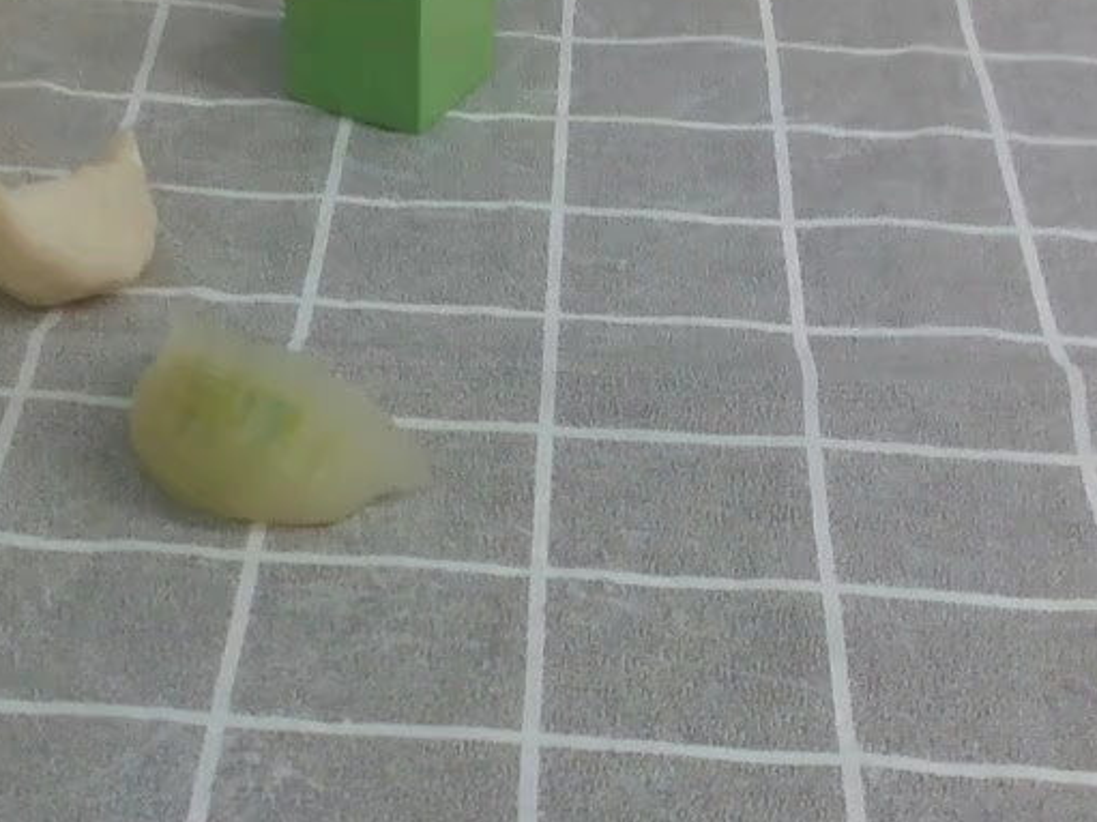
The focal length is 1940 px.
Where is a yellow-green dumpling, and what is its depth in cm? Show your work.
Position in the image: (262, 436)
Edge pixels: (132, 393), (418, 491)
Span in pixels = √((418 - 132)² + (491 - 393)²) = 302 px
Physical span ≈ 5.4 cm
Depth = focal length · physical span / span in pixels = 1940 · 5.4 / 302 = 34.7 cm
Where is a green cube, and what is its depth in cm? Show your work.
Position in the image: (389, 11)
Edge pixels: (284, 14), (495, 21)
Span in pixels = √((495 - 284)² + (21 - 14)²) = 211 px
Physical span ≈ 4.9 cm
Depth = focal length · physical span / span in pixels = 1940 · 4.9 / 211 = 45.1 cm
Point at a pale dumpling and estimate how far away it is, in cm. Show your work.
Position in the image: (48, 222)
Edge pixels: (33, 182), (60, 306)
Span in pixels = √((60 - 33)² + (306 - 182)²) = 127 px
Physical span ≈ 2.4 cm
Depth = focal length · physical span / span in pixels = 1940 · 2.4 / 127 = 36.7 cm
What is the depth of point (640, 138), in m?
0.45
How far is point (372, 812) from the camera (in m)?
0.29
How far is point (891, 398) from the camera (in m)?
0.37
